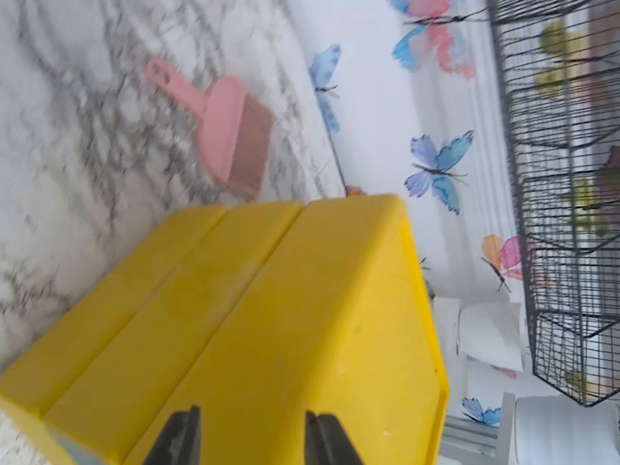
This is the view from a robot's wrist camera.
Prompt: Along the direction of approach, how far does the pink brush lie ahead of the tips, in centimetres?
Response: about 39.4cm

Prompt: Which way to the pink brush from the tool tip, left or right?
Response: left

